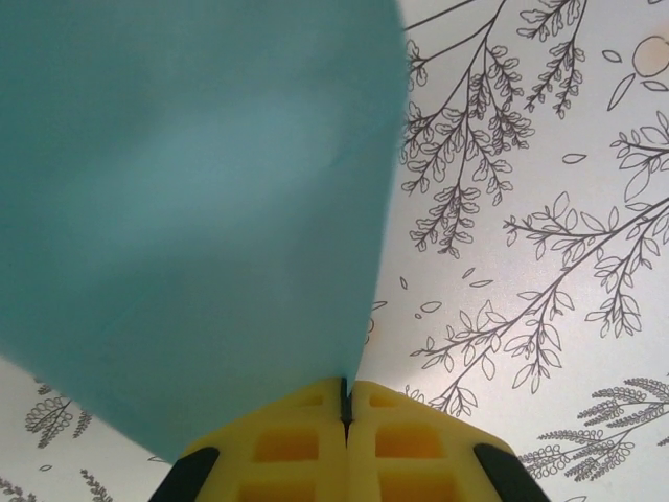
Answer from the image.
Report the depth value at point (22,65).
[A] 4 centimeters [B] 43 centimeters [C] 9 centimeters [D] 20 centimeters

C

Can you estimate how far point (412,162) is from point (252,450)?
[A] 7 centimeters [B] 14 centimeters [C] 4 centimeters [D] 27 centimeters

A

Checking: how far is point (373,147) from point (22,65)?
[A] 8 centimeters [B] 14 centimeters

A

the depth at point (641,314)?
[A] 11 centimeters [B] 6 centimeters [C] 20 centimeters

A

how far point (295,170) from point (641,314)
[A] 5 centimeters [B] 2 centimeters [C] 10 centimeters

C

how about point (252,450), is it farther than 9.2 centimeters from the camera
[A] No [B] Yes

A

